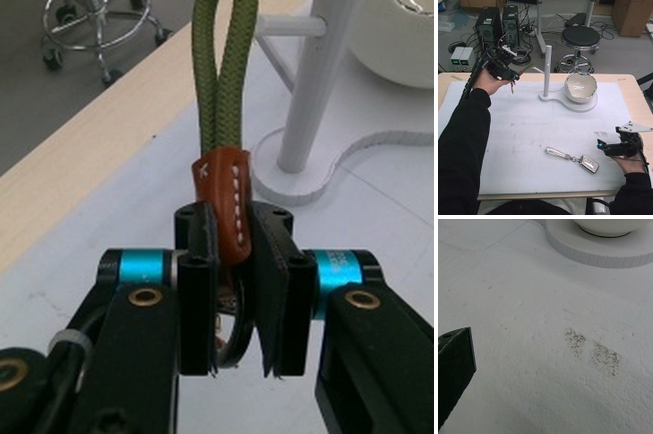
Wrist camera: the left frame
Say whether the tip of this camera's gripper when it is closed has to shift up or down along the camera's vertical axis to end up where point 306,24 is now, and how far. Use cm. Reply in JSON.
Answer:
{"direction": "up", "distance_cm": 8.4}

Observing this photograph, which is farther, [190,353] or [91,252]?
[91,252]

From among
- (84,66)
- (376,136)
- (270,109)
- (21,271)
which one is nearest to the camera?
(21,271)

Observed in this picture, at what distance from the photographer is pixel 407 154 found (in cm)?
29.8

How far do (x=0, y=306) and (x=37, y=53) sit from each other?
1198mm

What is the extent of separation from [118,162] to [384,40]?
214 mm

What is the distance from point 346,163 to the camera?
0.973ft

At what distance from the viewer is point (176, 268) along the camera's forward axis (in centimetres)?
8.4

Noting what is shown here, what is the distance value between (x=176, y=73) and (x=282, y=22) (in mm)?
235

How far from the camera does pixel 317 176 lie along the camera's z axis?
27.8 cm

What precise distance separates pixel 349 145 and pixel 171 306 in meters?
0.250

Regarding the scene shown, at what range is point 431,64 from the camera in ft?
0.835

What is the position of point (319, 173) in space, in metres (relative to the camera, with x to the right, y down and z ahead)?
(0.071, -0.031, 0.279)

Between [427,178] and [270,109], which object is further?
[270,109]

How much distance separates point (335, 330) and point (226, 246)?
40mm

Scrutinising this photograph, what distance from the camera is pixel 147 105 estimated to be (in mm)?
351

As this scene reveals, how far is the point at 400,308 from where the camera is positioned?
70 millimetres

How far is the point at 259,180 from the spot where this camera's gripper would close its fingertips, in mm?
170

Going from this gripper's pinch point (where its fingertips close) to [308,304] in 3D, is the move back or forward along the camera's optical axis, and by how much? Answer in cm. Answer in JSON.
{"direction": "back", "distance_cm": 3.4}

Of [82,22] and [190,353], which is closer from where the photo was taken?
[190,353]

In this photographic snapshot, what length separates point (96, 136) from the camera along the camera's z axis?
339 mm

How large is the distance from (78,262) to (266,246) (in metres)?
0.215

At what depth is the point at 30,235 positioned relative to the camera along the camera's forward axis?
0.304 metres

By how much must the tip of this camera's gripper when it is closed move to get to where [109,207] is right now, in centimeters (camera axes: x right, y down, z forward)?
(-8.3, -1.5, 17.5)

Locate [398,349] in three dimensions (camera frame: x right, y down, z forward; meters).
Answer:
(0.027, 0.020, 0.060)

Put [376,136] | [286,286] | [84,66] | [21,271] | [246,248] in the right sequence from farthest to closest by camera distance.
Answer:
[84,66]
[376,136]
[21,271]
[246,248]
[286,286]

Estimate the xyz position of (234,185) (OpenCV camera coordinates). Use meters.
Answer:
(0.005, -0.009, 0.113)
